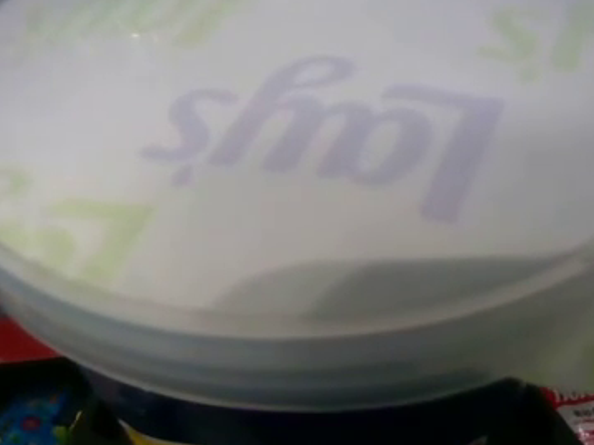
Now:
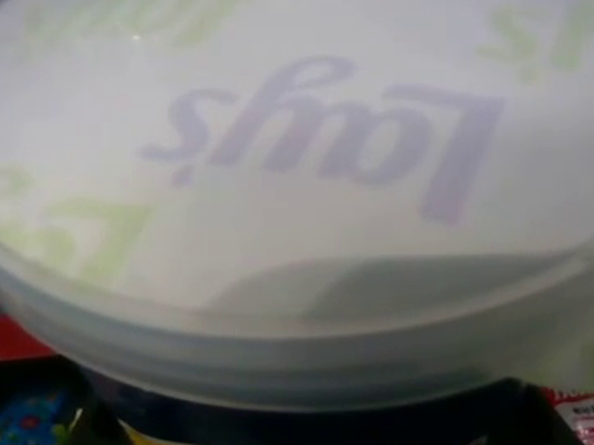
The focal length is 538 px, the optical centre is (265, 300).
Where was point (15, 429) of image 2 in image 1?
[16, 430]
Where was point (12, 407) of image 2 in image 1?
[13, 409]
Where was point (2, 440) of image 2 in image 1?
[3, 442]
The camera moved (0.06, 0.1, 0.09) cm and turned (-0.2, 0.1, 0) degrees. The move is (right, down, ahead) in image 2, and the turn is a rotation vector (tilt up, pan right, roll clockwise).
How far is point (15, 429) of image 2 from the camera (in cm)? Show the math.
In image 1: (16, 430)
Lens distortion: small
Without the rotation = (16, 430) rotated by (0.2, -0.1, 0) degrees = (15, 428)
Parallax in y = 428 - 429 = -1 px, too small to triangulate
Estimated depth: about 91.2 cm
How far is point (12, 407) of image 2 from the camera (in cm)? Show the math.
In image 1: (13, 409)
Lens distortion: small
Without the rotation = (13, 409) rotated by (0.2, -0.1, 0) degrees = (12, 407)
Parallax in x = 12 - 12 = 0 px, too small to triangulate
Estimated depth: about 93.5 cm
